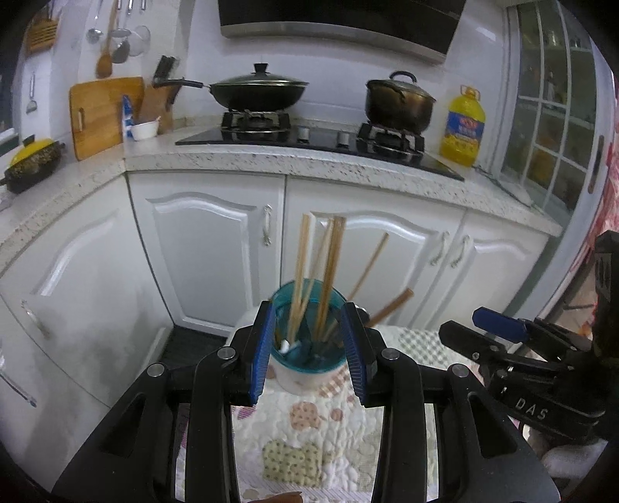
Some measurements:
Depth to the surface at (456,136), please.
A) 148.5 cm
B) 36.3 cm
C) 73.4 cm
C)

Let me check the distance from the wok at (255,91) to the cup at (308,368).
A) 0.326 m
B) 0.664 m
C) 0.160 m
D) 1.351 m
B)

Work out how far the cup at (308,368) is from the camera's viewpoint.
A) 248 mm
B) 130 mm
A)

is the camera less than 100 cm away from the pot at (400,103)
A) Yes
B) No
A)

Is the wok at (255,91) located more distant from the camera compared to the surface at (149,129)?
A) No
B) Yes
A)

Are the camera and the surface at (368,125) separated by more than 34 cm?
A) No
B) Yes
B)

